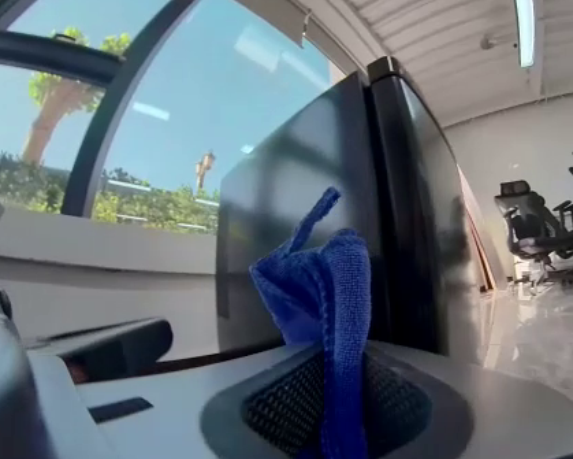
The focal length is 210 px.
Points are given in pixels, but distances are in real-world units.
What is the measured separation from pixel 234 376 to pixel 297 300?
47mm

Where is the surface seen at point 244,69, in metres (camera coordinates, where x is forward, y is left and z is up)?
(1.244, 0.336, 1.070)

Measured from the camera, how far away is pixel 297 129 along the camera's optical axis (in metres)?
0.240

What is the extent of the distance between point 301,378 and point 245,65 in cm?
169.8

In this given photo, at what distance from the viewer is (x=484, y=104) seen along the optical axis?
2090 millimetres

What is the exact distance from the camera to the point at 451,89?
2134mm

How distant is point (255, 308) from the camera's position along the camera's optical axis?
263mm

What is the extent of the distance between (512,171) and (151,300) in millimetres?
3888

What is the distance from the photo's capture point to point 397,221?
128mm

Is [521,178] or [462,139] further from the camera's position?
[462,139]

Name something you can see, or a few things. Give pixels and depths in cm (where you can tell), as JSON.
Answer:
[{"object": "fridge", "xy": [412, 214], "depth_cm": 12.0}, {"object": "blue cloth", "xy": [319, 289]}]

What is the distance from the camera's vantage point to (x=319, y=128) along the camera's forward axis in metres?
0.207

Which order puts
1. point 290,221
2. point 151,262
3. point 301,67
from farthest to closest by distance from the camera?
1. point 301,67
2. point 151,262
3. point 290,221

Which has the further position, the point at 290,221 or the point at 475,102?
the point at 475,102

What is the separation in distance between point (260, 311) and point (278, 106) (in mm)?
1504

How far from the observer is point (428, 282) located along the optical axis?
10.6 centimetres

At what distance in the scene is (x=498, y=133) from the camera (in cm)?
198.8

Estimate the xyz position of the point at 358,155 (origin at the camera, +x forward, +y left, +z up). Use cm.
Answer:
(16.0, -5.8, 6.3)
